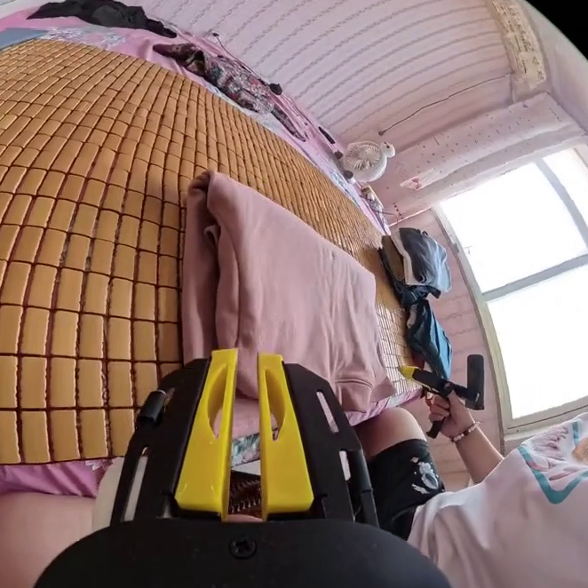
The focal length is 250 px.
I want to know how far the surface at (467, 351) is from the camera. 1.447 meters, roughly.
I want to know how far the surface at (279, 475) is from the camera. 0.058 meters, roughly.
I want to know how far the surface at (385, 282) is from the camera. 0.880 meters, roughly.
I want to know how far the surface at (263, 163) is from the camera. 0.513 meters, roughly.
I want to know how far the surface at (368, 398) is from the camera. 0.351 meters, roughly.
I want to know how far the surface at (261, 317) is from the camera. 0.236 meters, roughly.
